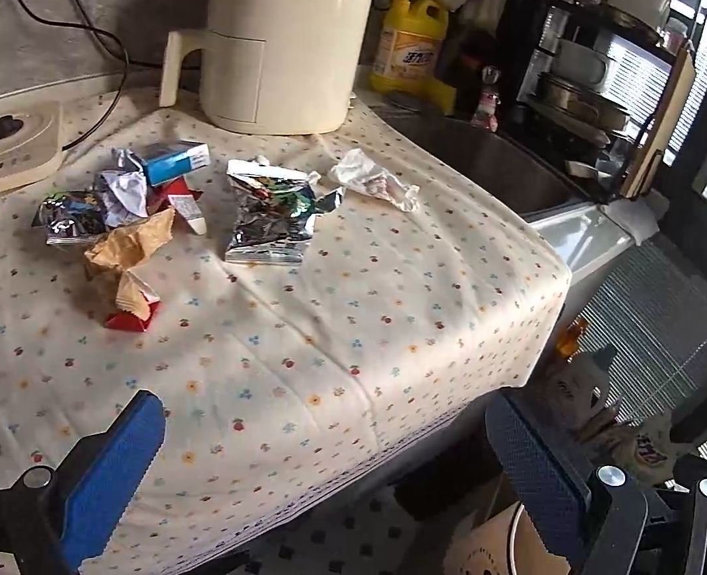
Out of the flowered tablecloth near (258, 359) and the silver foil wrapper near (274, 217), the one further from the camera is the silver foil wrapper.
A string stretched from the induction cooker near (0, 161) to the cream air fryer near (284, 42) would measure 36 cm.
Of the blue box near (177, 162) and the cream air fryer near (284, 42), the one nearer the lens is the blue box.
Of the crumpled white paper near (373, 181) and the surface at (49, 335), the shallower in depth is the surface at (49, 335).
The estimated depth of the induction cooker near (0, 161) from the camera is 31 cm.
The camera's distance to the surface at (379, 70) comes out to 72 cm.
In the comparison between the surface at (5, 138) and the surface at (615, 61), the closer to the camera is the surface at (5, 138).
